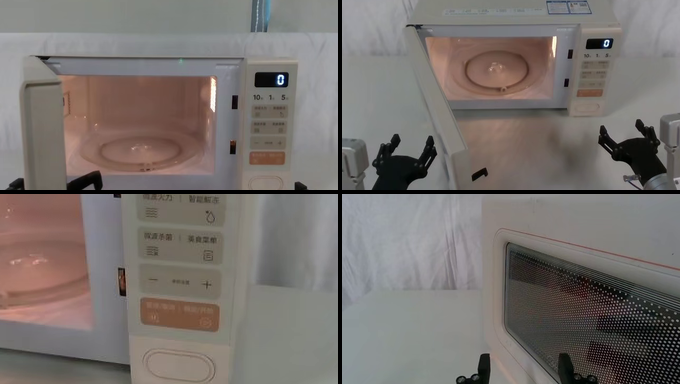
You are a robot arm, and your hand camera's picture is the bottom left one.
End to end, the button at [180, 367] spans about 2.2 inches.
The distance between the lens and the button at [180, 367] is 11.7 inches.
